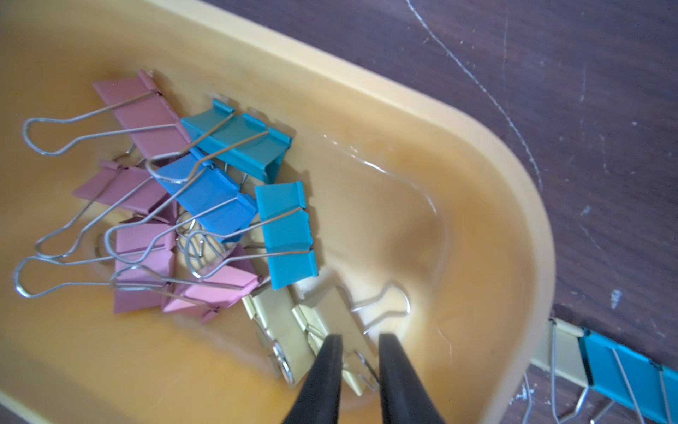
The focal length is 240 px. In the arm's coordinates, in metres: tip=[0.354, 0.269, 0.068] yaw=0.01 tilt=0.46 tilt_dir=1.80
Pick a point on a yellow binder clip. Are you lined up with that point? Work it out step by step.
Yellow binder clip: at (329, 311)
Spot straight below the gripper: (357, 304)
Error right in the image ≈ -0.015 m
Error up in the image ≈ -0.002 m
Image right, in the arm's axes = (cos(yaw), sin(yaw)) = (cos(0.01), sin(0.01)) = (1.000, 0.010)
Image up, in the arm's axes = (-sin(yaw), cos(yaw)) = (-0.010, 1.000)
Move = error right × image right + error up × image up = -0.015 × (1.000, 0.010) + (-0.002) × (-0.010, 1.000) = (-0.015, -0.002) m
Goal = tip + move = (0.354, 0.269) + (-0.015, -0.002) = (0.339, 0.267) m
Length of the move = √((-0.015)² + (-0.002)²) = 0.015 m
Lined up (within 0.02 m)? 0.015 < 0.02, so yes
